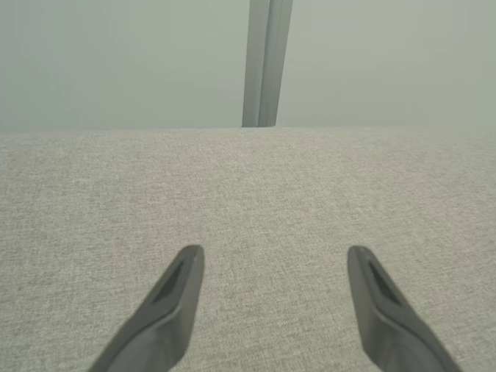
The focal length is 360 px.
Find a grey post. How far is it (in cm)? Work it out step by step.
Pixel: (265, 57)
Edges: (246, 54), (284, 57)
Size in the image = √((284 - 246)² + (57 - 54)²) = 38 px
Physical size ≈ 6.6 cm
Depth = focal length · physical size / size in the image = 360 · 6.6 / 38 = 62.5 cm
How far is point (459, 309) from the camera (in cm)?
18.4
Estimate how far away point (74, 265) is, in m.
0.17
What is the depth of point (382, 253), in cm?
21.1
